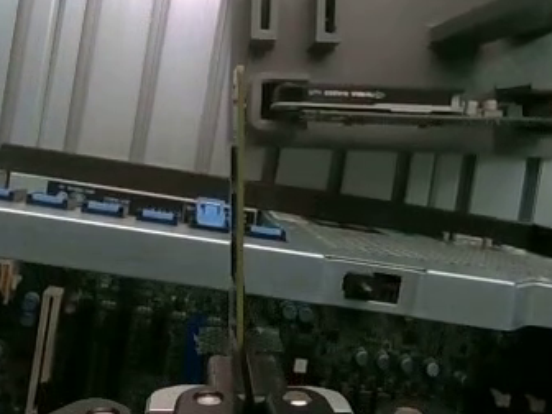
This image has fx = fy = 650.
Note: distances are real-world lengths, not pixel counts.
I want to know how far point (68, 212) is from point (503, 385). Reply in plain English. Answer: Straight-line distance, point (68, 212) to point (503, 385): 284 mm.
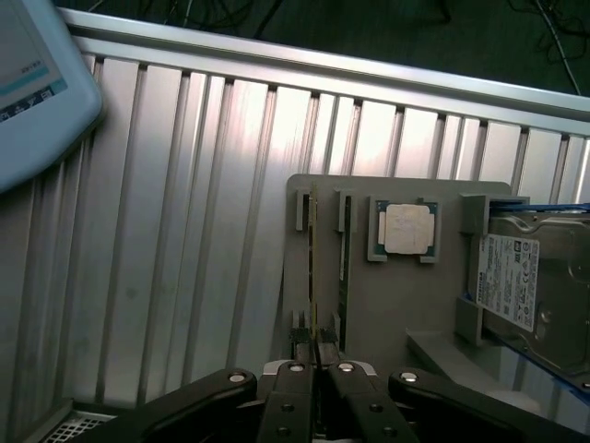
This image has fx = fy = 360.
I want to know how far point (395, 235) is from point (371, 425). Reply in plain English. Answer: Straight-line distance, point (395, 235) to point (371, 425): 254 mm.
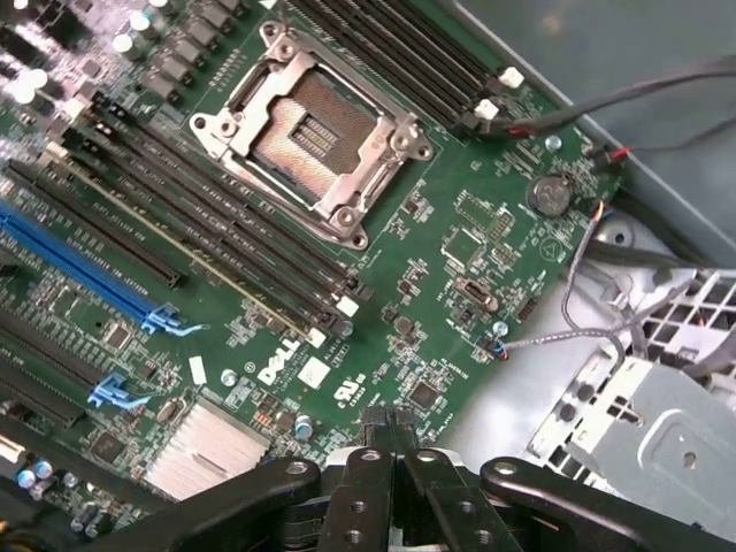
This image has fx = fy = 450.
I want to know how far point (608, 266) is from point (604, 396). Reply in plain English. Answer: Straight-line distance, point (608, 266) to point (604, 396): 118 mm.
